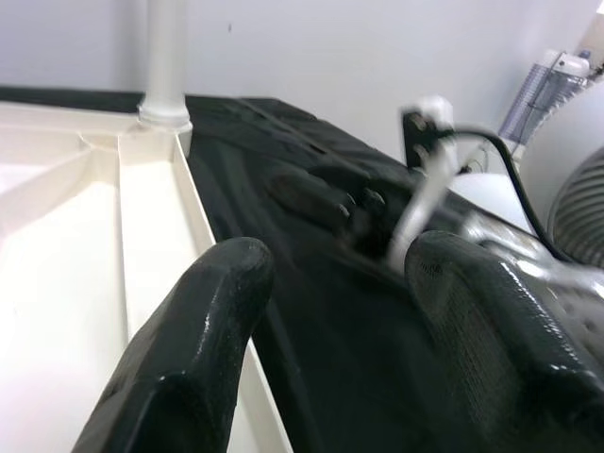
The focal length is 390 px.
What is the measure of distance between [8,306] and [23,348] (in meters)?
0.034

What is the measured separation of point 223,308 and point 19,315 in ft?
0.640

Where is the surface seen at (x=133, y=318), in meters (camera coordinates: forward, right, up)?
(0.211, -0.094, -0.051)

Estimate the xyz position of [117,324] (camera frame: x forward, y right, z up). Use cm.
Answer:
(20.7, -10.1, -5.3)

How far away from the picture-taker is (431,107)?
0.742 feet

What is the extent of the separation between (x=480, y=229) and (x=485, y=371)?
17.2 cm

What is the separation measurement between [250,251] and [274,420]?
115mm

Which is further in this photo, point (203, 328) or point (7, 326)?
point (7, 326)

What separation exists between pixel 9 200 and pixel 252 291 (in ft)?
0.843

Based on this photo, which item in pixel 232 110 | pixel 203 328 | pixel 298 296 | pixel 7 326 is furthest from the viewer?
pixel 232 110

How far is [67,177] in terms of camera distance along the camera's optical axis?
30.1 centimetres

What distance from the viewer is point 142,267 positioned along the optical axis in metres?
0.247

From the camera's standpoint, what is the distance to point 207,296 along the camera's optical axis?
0.067 meters

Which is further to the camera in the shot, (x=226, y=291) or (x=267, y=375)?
(x=267, y=375)

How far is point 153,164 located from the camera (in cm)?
36.6

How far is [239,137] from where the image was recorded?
0.500 m

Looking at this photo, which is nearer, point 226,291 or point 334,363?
point 226,291

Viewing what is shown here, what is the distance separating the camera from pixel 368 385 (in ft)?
0.753

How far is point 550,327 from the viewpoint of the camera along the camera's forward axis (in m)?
0.059

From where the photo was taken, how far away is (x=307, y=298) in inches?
10.93

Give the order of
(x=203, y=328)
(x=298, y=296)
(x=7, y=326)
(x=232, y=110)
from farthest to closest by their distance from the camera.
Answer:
(x=232, y=110) → (x=298, y=296) → (x=7, y=326) → (x=203, y=328)

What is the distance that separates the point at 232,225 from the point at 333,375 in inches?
6.20

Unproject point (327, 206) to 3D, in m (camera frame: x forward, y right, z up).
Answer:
(0.251, 0.015, 0.013)
